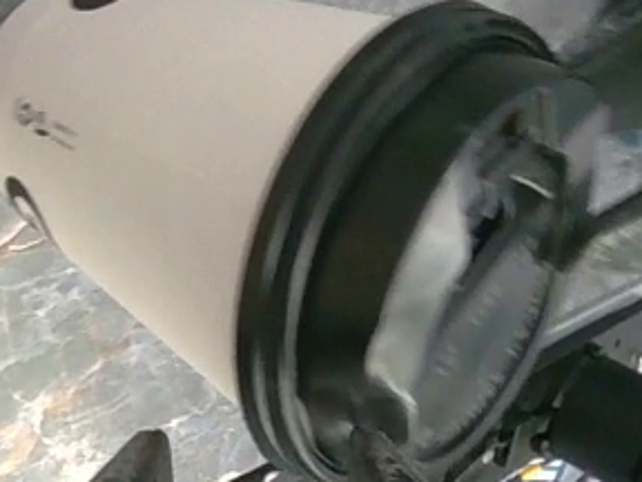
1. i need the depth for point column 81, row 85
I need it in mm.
185 mm
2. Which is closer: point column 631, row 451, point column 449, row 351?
point column 449, row 351
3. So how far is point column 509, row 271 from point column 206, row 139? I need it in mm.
59 mm
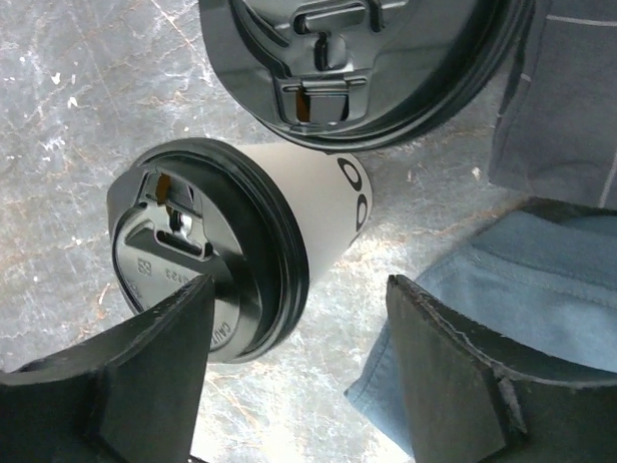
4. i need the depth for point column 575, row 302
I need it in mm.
165 mm
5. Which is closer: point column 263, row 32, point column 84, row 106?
point column 263, row 32
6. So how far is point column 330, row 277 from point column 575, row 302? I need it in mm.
139 mm
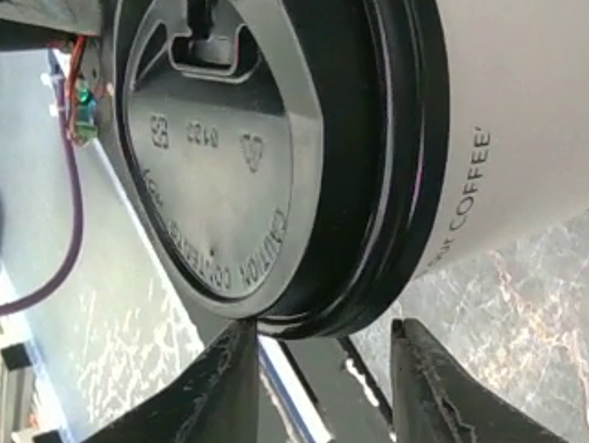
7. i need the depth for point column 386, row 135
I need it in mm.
118 mm
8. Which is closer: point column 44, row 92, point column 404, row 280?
point column 404, row 280
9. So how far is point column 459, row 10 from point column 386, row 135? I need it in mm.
24 mm
